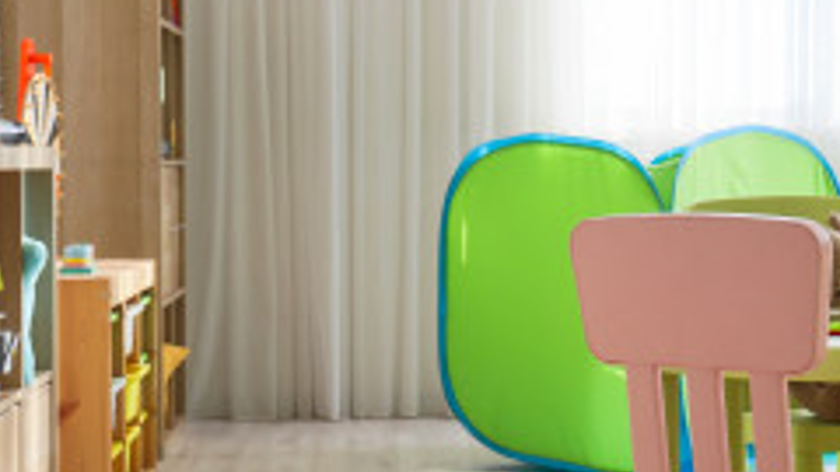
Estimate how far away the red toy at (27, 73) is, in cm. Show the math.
Edge pixels: (26, 37), (23, 120)
Actual size ≈ 16.7 cm
Size in the image = √((26 − 23)² + (120 − 37)²) = 83 px
Focal length ≈ 2170 px
Depth = focal length × actual size / size in the image = 2170 × 16.7 / 83 = 436.6 cm
